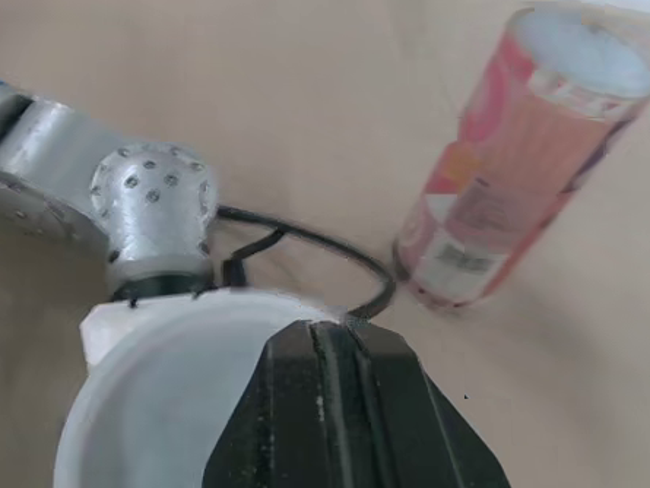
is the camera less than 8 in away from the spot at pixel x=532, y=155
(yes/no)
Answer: No.
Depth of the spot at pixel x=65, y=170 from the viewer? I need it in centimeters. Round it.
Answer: 23 cm from the camera.
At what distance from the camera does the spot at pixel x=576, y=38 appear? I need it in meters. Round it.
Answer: 0.25 m.
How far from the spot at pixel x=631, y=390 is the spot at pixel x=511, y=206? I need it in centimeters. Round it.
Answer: Around 16 cm, point to point.
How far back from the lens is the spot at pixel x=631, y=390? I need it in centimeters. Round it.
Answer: Somewhere near 34 cm.
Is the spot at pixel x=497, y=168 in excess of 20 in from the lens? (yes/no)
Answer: No.
